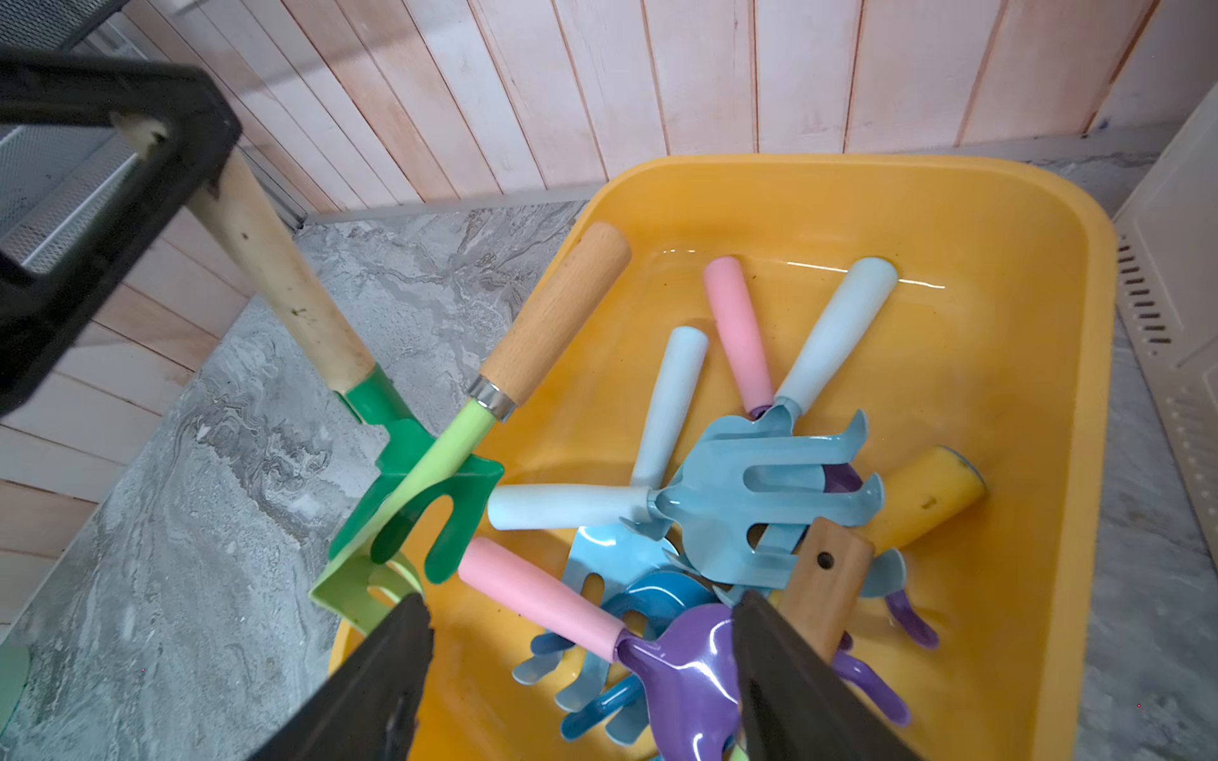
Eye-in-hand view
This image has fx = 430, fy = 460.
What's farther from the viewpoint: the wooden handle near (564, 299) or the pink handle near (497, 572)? The pink handle
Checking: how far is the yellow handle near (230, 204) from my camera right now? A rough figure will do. 109 millimetres
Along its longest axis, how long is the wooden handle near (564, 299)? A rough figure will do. 61 millimetres
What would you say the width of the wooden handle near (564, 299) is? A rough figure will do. 19 millimetres
